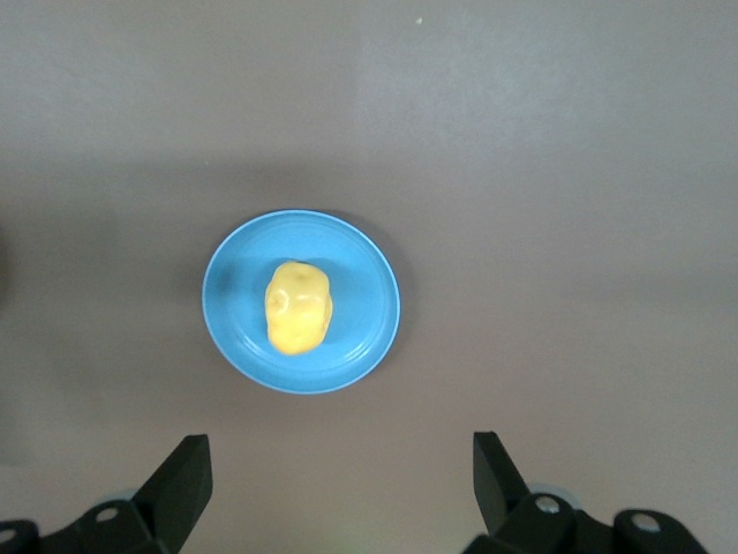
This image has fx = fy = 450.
Point (253, 466) from point (688, 492), distance? (Unit: centimeters) No need to be exact.
Answer: Approx. 54 centimeters
If I drew a straight line from point (128, 80) to point (19, 351), how long would it be? (Unit: centimeters) No need to be exact.
Answer: Approx. 33 centimeters
Determine whether point (265, 534) is located at a distance greater than 120 centimeters from the camera. Answer yes or no.
Answer: No
closer one? point (128, 80) / point (253, 466)
Answer: Point (128, 80)
